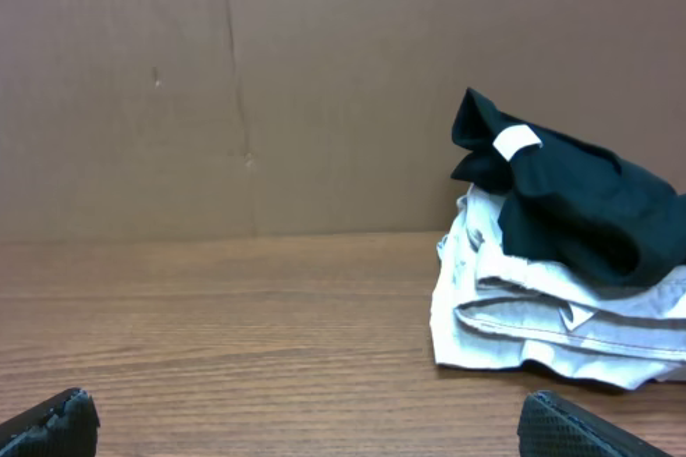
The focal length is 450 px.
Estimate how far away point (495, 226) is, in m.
0.388
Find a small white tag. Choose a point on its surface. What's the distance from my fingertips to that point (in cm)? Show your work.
Where the fingertips would meet: at (305, 414), depth: about 9.5 cm
Small white tag: at (516, 137), depth: about 36.6 cm
Ahead = object depth - fingertip depth = 36.6 - 9.5 = 27.1 cm
Right of the fingertips: about 17.0 cm
Down from the fingertips: about -12.5 cm
Total distance = sqrt(ahead^2 + right^2 + down^2) = sqrt(27.1^2 + 17.0^2 + (-12.5)^2) = 34.3 cm
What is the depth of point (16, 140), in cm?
60.7
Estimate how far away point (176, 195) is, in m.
0.630
